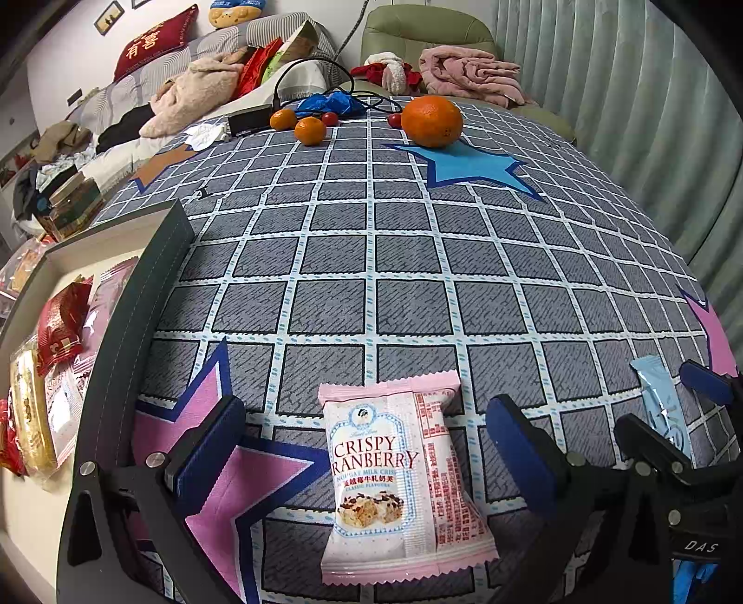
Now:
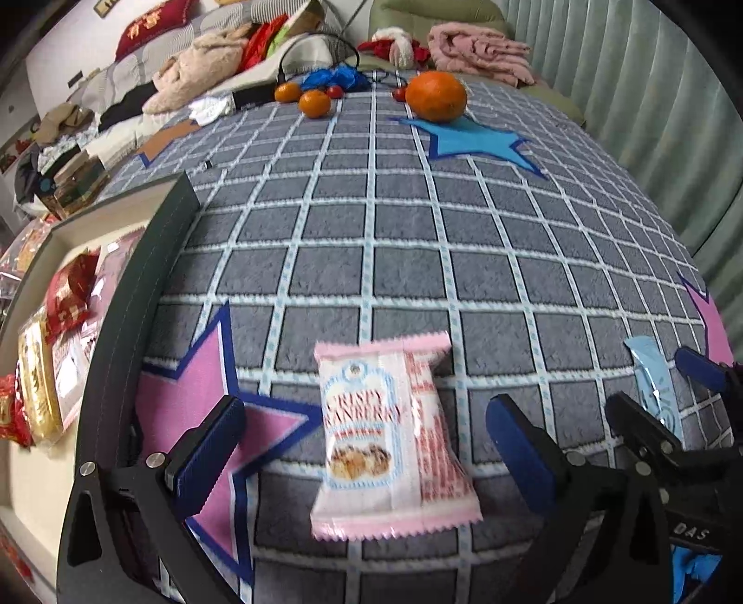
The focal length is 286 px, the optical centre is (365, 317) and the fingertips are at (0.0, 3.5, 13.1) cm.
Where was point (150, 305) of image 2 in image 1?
[145, 339]
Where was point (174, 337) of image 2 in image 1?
[170, 375]
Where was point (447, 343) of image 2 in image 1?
[456, 380]
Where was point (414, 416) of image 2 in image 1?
[426, 461]
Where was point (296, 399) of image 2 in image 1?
[300, 443]
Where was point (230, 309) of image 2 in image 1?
[227, 347]
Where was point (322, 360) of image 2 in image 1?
[327, 402]
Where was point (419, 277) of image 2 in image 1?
[423, 312]
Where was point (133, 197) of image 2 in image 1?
[127, 223]
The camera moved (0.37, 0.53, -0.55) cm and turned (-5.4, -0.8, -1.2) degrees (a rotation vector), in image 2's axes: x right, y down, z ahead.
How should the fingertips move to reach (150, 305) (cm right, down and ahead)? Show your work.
Same point in image 1: (145, 339)
Lens distortion: too large to triangulate
Depth: about 12.9 cm
Right of the camera: about -12.2 cm
Down from the camera: about -0.7 cm
From the fingertips = (right, down, depth) - fingertips = (-12.2, -0.7, 12.9) - (0.0, 3.5, 13.1) = (-12.2, -4.2, -0.2) cm
Would closing now pinch that exact spot? no
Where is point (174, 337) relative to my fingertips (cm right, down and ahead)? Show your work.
Same point in image 1: (170, 375)
Lens distortion: too large to triangulate
Depth: about 12.7 cm
Right of the camera: about -10.1 cm
Down from the camera: about 1.0 cm
From the fingertips = (right, down, depth) - fingertips = (-10.1, 1.0, 12.7) - (0.0, 3.5, 13.1) = (-10.1, -2.5, -0.4) cm
Would closing now pinch that exact spot? no
